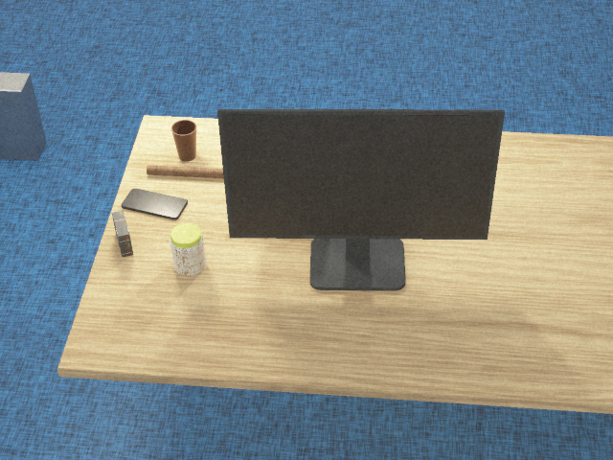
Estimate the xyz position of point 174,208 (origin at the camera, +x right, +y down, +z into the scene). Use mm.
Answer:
(-326, -53, 2613)

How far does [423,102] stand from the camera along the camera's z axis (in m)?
4.204

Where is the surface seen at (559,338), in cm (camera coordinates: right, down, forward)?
(55.1, 23.6, 229.7)

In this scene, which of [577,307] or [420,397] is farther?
[577,307]

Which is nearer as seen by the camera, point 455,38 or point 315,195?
point 315,195

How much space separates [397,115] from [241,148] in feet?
1.106

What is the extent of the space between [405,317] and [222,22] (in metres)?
2.621

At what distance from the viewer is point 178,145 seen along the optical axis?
8.910ft

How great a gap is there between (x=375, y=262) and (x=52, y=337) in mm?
1341

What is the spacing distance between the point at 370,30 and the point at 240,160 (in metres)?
2.470

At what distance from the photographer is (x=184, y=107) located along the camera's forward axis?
13.806 feet

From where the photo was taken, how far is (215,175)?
8.824 ft

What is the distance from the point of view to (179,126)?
273.6cm

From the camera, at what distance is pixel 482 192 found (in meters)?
2.299

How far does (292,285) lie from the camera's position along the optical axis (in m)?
2.428

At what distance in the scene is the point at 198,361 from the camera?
7.449 feet

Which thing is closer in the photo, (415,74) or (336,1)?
(415,74)
